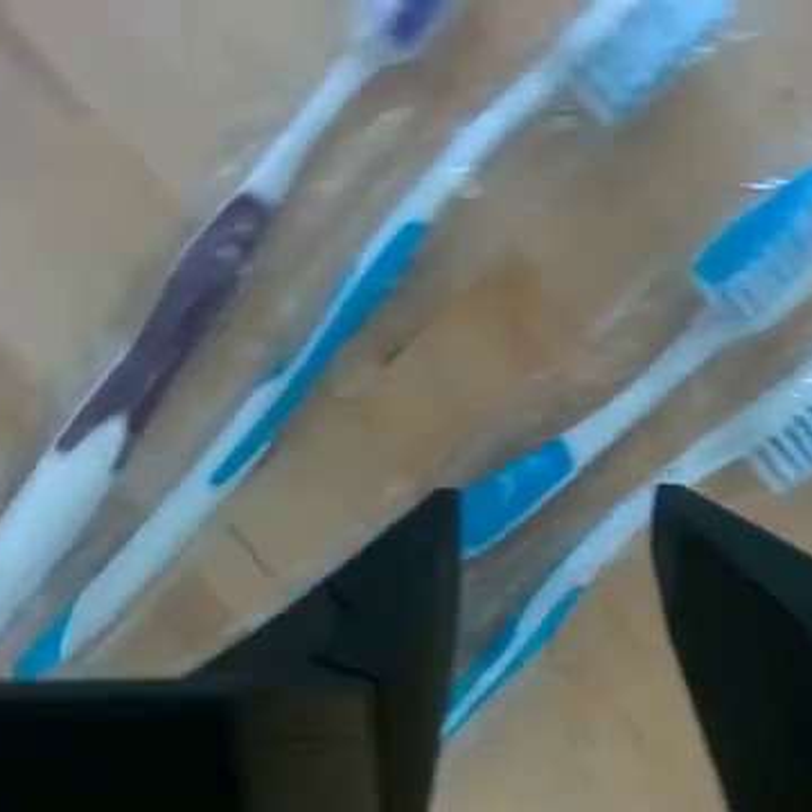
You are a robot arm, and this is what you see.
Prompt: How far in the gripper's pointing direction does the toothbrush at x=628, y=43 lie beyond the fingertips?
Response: 41 millimetres from the fingertips.

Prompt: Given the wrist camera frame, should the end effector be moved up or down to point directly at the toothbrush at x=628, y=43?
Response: Shift up, then it points at the toothbrush at x=628, y=43.

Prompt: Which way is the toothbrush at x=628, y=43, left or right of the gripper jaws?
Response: Going by the photo, right.

